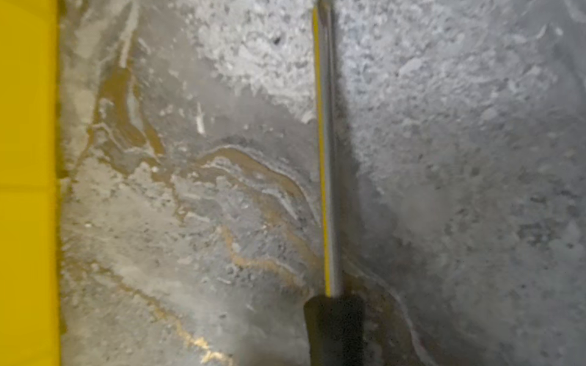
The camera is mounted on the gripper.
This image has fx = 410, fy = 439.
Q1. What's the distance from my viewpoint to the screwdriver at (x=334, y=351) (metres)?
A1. 0.097 metres

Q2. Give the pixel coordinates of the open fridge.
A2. no open fridge in this image

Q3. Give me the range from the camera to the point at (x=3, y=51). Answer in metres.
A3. 0.113 metres

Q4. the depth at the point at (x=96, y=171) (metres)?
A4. 0.128 metres

